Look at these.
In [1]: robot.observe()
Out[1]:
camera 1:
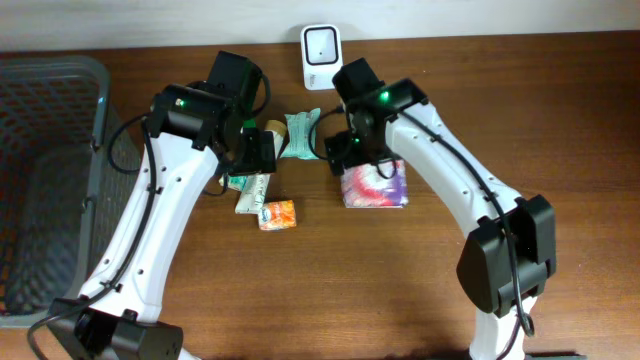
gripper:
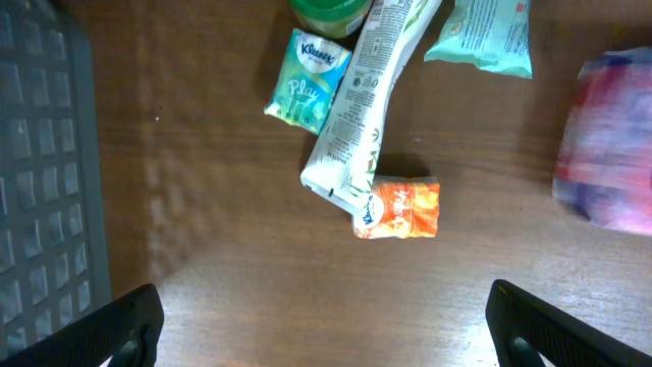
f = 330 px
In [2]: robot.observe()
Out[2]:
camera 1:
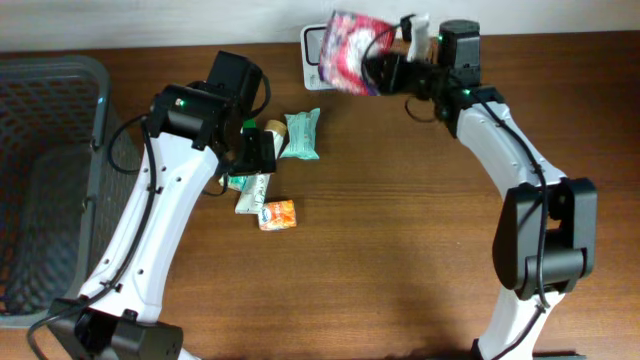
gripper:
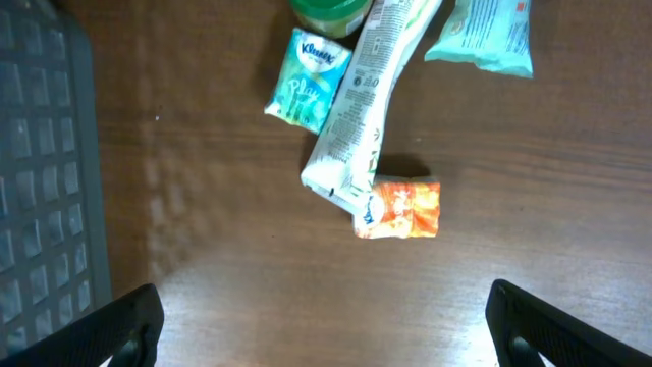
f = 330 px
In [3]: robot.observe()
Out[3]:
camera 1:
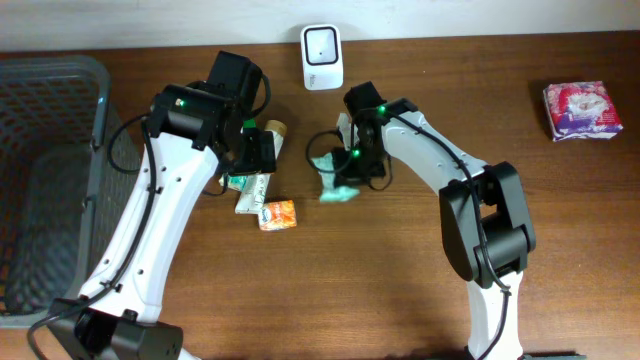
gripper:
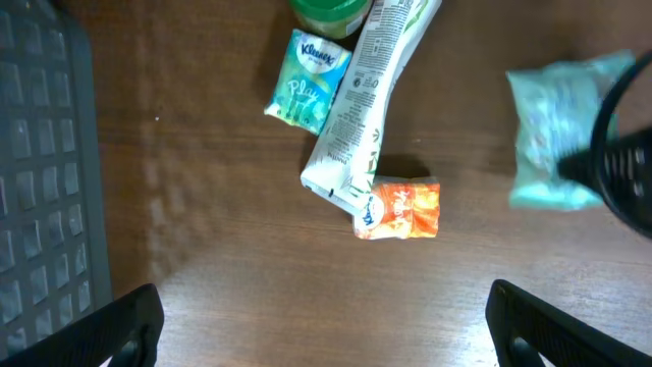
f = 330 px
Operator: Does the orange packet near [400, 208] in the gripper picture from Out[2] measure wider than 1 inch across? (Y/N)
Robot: Y
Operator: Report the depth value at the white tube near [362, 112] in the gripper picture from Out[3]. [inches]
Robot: Approx. 10.1 inches
